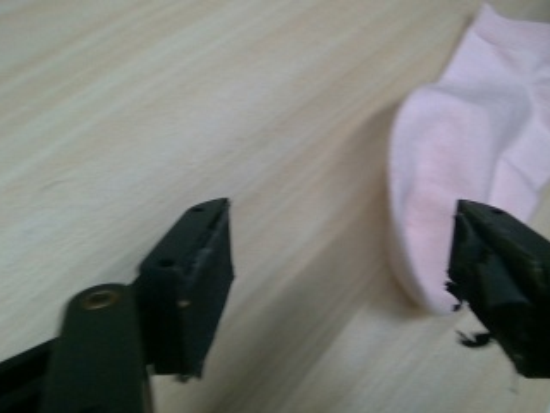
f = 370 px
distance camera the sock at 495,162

0.146 meters

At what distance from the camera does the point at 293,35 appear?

0.174 meters

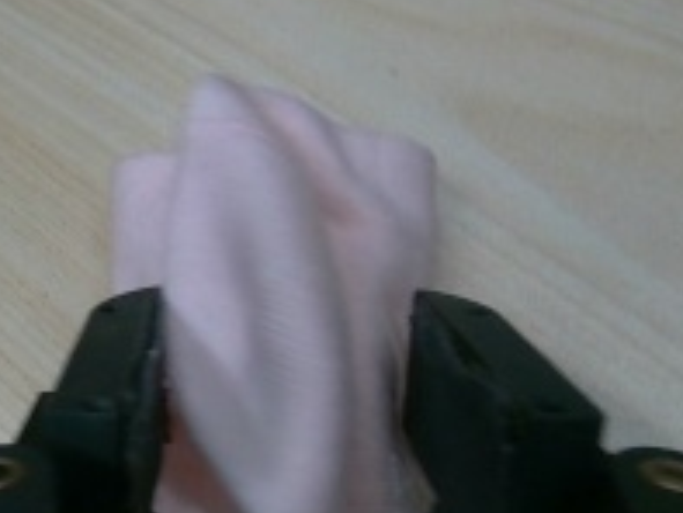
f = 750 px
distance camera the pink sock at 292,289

0.098 meters

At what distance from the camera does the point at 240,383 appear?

0.092 meters

